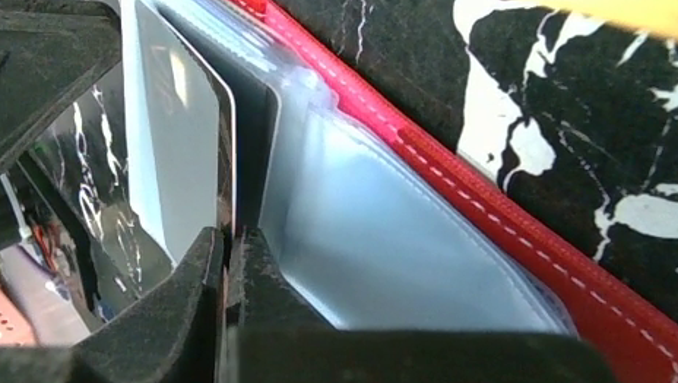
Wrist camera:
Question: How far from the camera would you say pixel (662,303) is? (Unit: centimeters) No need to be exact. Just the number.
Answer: 9

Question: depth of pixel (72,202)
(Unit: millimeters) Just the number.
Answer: 345

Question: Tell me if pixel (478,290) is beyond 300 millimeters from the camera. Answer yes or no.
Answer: No

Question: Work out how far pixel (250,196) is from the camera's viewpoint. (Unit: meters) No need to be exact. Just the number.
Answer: 0.15

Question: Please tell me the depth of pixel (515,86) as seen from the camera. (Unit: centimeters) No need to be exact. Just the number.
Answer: 10

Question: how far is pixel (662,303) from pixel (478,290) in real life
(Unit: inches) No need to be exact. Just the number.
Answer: 1

